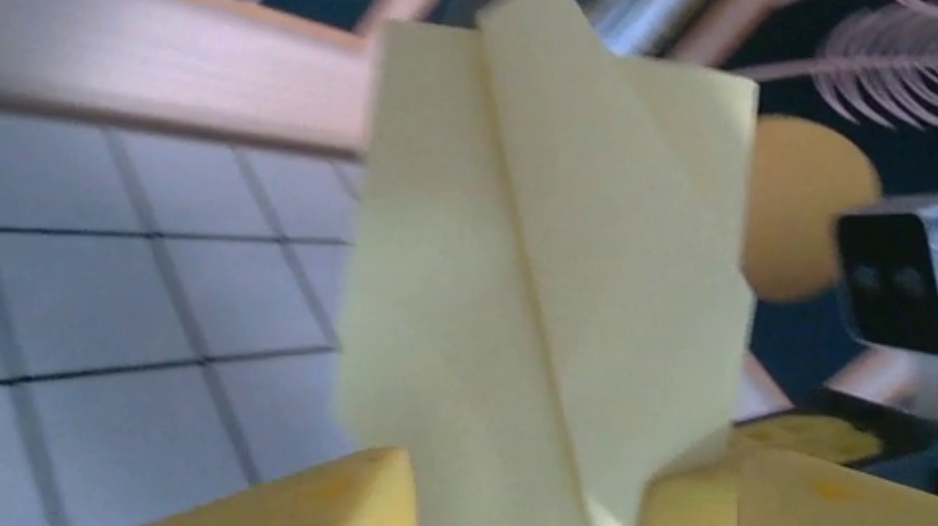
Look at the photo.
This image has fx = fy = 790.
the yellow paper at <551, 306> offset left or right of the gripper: left by 0.5 centimeters
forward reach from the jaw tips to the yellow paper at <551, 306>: 8.9 centimeters
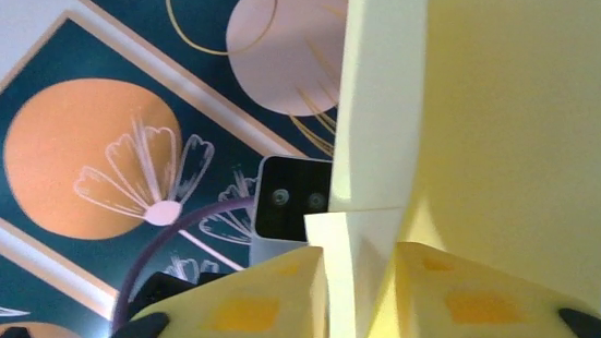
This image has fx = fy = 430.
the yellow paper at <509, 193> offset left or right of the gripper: right by 4.0 centimeters
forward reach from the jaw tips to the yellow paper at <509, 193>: 2.4 centimeters
